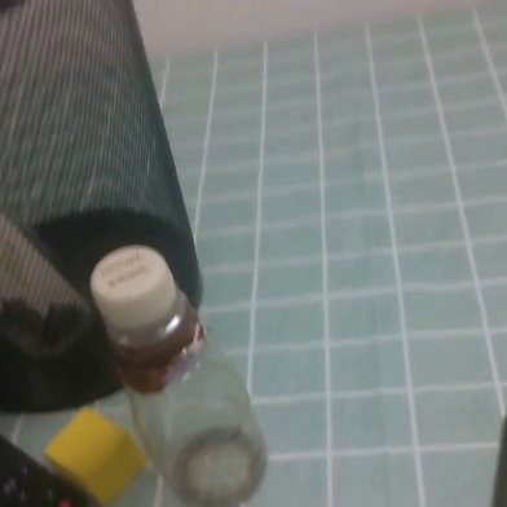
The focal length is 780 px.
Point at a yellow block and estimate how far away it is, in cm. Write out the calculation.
Pixel: (95, 453)
Edges: (65, 427), (128, 482)
Apparent size = √((128 − 65)² + (482 − 427)²) = 84 px
True size ≈ 4.7 cm
Distance = focal length × true size ÷ apparent size = 780 × 4.7 ÷ 84 = 43.6 cm
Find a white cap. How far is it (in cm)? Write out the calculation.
Pixel: (132, 281)
Edges: (98, 305), (168, 269)
Apparent size = √((168 − 98)² + (305 − 269)²) = 79 px
True size ≈ 3.2 cm
Distance = focal length × true size ÷ apparent size = 780 × 3.2 ÷ 79 = 31.6 cm
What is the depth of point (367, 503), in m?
0.410
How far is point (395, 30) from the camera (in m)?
0.714
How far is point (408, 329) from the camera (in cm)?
48.1
